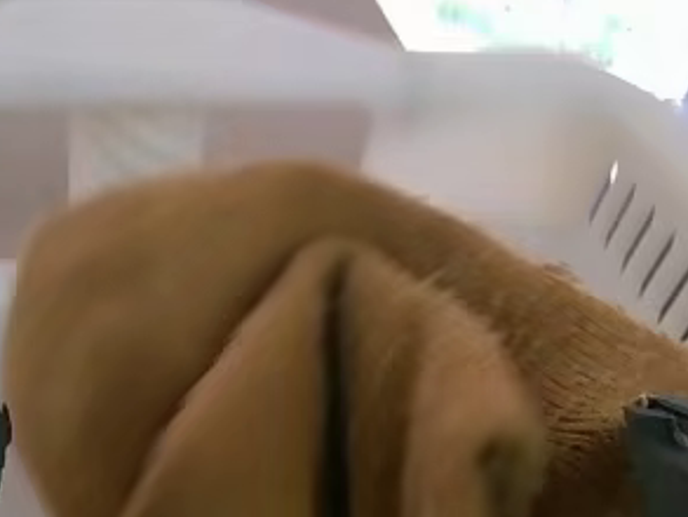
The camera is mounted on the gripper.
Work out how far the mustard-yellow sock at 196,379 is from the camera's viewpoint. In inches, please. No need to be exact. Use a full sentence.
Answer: Measured from the camera, the mustard-yellow sock at 196,379 is 5 inches away.
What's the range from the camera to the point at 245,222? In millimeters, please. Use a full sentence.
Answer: The point at 245,222 is at a depth of 126 millimeters.
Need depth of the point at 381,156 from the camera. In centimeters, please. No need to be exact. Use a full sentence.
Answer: In this image, the depth of the point at 381,156 is roughly 24 centimeters.
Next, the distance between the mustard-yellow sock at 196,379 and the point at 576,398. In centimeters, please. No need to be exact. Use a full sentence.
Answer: The direct distance between the mustard-yellow sock at 196,379 and the point at 576,398 works out to 5 centimeters.
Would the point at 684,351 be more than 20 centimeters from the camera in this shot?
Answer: nope
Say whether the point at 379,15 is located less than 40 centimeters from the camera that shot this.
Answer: nope
